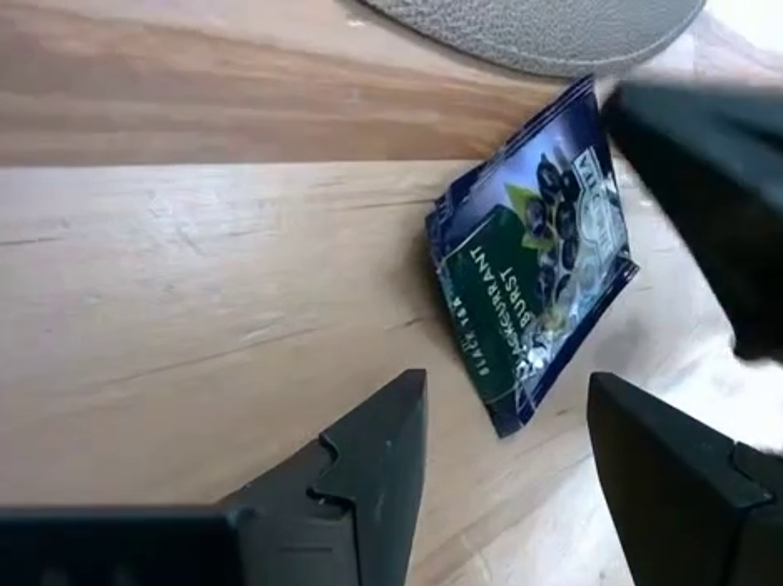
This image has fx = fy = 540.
Measured from the fingertips, the dark blue tea sachet @ (528, 259) is 34 mm away.
